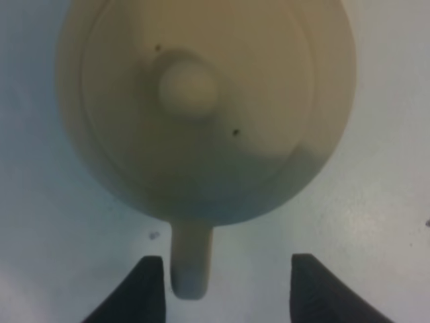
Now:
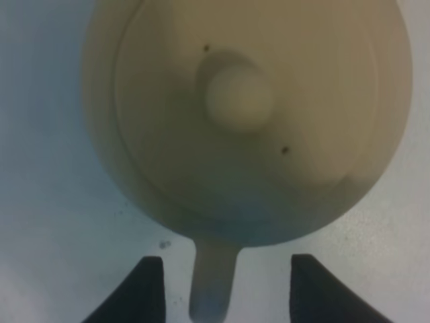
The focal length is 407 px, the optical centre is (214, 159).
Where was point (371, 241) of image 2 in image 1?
[347, 218]
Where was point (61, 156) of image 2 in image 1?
[49, 160]
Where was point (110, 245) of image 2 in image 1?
[102, 240]
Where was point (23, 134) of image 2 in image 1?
[13, 143]
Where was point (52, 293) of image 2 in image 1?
[52, 290]
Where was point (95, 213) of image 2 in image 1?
[86, 211]
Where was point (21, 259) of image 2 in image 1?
[21, 260]
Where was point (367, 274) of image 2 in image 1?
[347, 250]
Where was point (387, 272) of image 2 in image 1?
[366, 246]
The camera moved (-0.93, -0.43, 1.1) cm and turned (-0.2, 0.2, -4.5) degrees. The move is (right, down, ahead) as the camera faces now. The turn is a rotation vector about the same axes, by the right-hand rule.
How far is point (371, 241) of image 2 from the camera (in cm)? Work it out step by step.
In image 1: (347, 218)
Lens distortion: small
Corrected for the turn = (347, 218) rotated by (0.2, -0.2, 4.5) degrees = (340, 227)
Shift in x = 340 - 371 = -31 px
Pixels from centre = 340 - 214 = 126 px
Depth = (focal length * move right - pixels from centre * move ahead) / shift = (407 * (-0.93) - 126 * 1.1) / (-31) = (-378.51 - 138.6) / (-31) = -517.11 / (-31) = 16.7 cm
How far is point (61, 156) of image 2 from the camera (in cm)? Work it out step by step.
In image 1: (49, 160)
Lens distortion: small
Corrected for the turn = (49, 160) rotated by (0.2, -0.2, 4.5) degrees = (48, 146)
Shift in x = 48 - 61 = -13 px
Pixels from centre = 48 - 214 = -166 px
Depth = (focal length * move right - pixels from centre * move ahead) / shift = (407 * (-0.93) - (-166) * 1.1) / (-13) = (-378.51 - (-182.6)) / (-13) = -195.91 / (-13) = 15.1 cm
